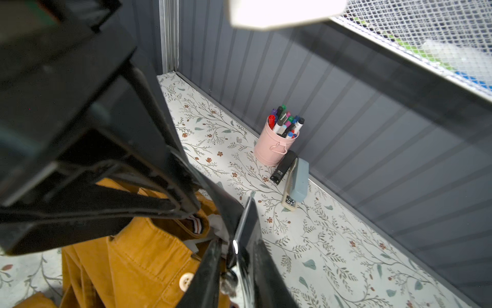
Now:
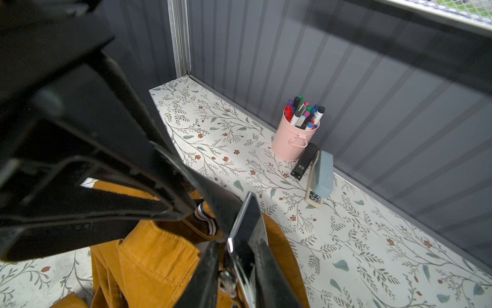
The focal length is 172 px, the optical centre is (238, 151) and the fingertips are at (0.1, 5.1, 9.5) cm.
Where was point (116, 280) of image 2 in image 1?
[91, 279]
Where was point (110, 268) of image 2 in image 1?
[84, 266]
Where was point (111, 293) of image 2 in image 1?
[85, 292]
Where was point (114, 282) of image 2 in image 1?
[88, 280]
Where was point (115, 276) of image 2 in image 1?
[90, 274]
